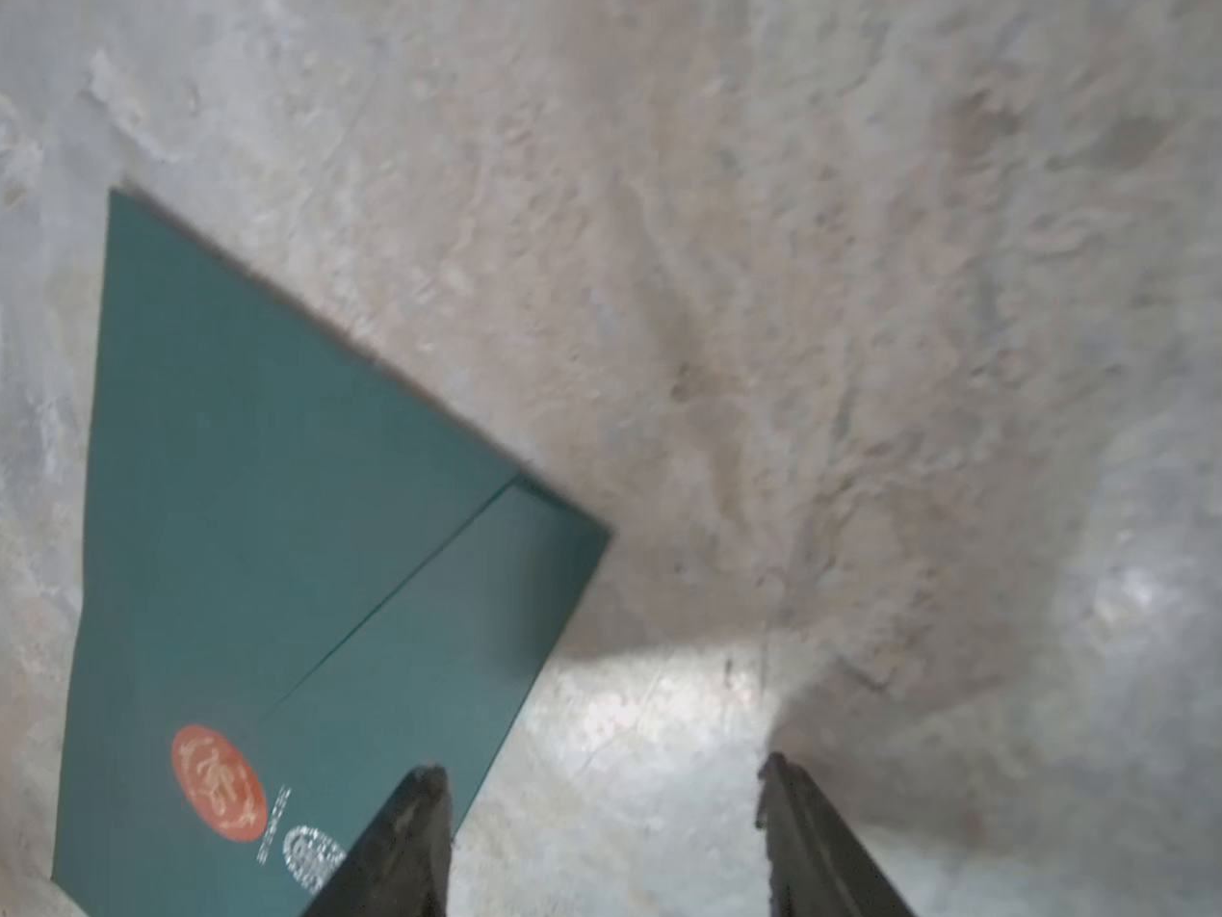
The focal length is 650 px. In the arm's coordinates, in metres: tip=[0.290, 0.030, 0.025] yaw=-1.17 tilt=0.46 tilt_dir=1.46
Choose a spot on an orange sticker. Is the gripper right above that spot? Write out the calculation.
Orange sticker: pixel (220, 784)
Spot straight below the gripper: (637, 729)
Gap right in the image: about -0.110 m
Gap up in the image: about -0.050 m
Image right, in the arm's axes = (cos(yaw), sin(yaw)) = (cos(-1.17), sin(-1.17)) = (0.390, -0.921)
Image up, in the arm's axes = (-sin(yaw), cos(yaw)) = (0.921, 0.390)
Move = gap right * image right + gap up * image up = -0.110 * (0.390, -0.921) + (-0.050) * (0.921, 0.390) = (-0.089, 0.082) m
Goal = tip + move = (0.290, 0.030) + (-0.089, 0.082) = (0.201, 0.112) m
Distance to move = sqrt((-0.089)^2 + 0.082^2) = 0.121 m
Lined up (within 0.02 m)? 0.121 >= 0.02, so no
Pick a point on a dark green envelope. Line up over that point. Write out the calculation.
Dark green envelope: pixel (335, 575)
Spot straight below the gripper: (637, 729)
Gap right in the image: about -0.063 m
Gap up in the image: about 0.014 m
Image right, in the arm's axes = (cos(yaw), sin(yaw)) = (cos(-1.17), sin(-1.17)) = (0.390, -0.921)
Image up, in the arm's axes = (-sin(yaw), cos(yaw)) = (0.921, 0.390)
Move = gap right * image right + gap up * image up = -0.063 * (0.390, -0.921) + 0.014 * (0.921, 0.390) = (-0.012, 0.063) m
Goal = tip + move = (0.290, 0.030) + (-0.012, 0.063) = (0.278, 0.093) m
Distance to move = sqrt((-0.012)^2 + 0.063^2) = 0.064 m
Lined up already (within 0.02 m)? 0.064 >= 0.02, so no
